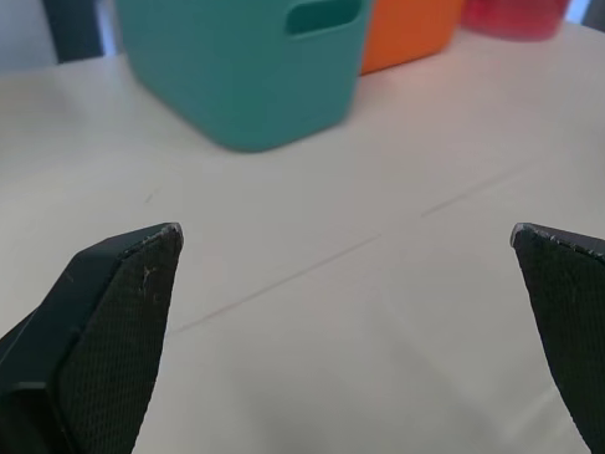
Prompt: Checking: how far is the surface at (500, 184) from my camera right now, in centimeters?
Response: 41.0 cm, roughly.

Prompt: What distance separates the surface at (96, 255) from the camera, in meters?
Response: I'd estimate 0.075 m.

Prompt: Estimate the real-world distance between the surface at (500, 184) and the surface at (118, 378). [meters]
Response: ~0.394 m

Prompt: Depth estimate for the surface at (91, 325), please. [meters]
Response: 0.063 m, roughly.

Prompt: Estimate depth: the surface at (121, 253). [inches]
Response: It's 3.0 in away.

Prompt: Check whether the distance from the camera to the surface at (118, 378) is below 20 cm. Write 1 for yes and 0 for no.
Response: 1

